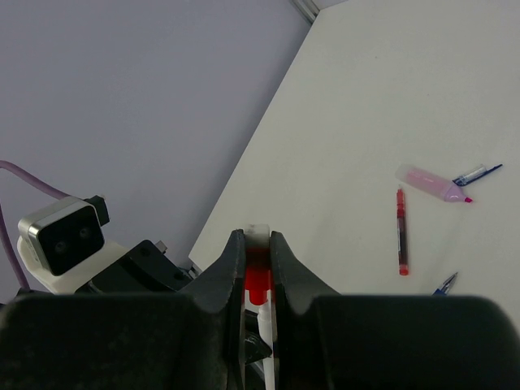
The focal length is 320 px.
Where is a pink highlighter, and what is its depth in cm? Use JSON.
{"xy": [443, 188], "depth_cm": 37.7}
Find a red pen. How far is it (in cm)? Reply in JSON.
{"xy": [401, 214], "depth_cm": 40.7}
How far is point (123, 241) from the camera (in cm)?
69.9
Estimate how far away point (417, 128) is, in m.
0.450
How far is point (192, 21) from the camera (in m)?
0.672
